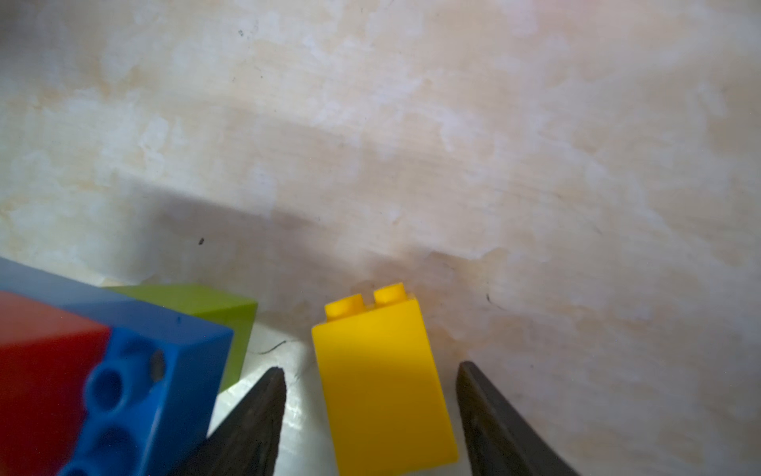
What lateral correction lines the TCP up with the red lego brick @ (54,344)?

5.5 cm left or so.

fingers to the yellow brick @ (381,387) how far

approx 2.5 cm

